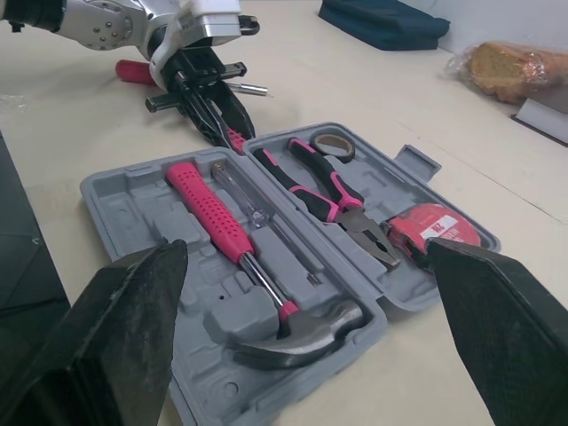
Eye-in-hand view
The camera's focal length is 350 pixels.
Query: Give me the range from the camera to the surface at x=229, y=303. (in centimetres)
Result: 19.8 centimetres.
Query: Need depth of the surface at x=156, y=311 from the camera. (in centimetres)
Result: 7.6 centimetres.
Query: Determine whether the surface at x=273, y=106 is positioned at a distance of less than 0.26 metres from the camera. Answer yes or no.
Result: No.
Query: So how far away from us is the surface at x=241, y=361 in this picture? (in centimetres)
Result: Looks like 18.5 centimetres.
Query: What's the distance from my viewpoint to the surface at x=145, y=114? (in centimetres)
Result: 36.6 centimetres, roughly.
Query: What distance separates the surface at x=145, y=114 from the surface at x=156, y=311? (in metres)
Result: About 0.336 metres, straight-line.
